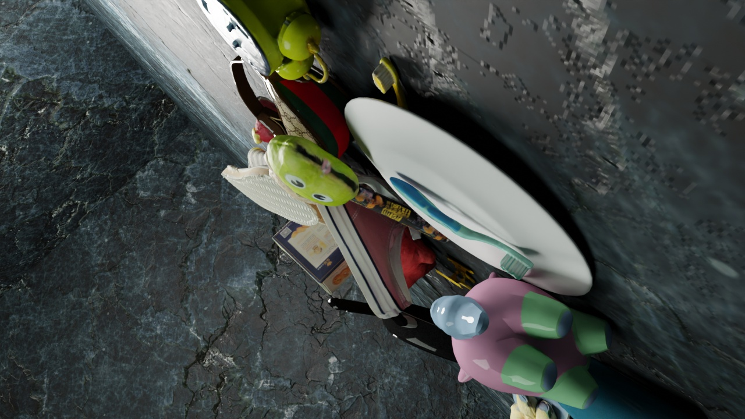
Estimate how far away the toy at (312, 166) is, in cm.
49.6
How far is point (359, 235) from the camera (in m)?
0.582
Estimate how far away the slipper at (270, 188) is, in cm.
74.9
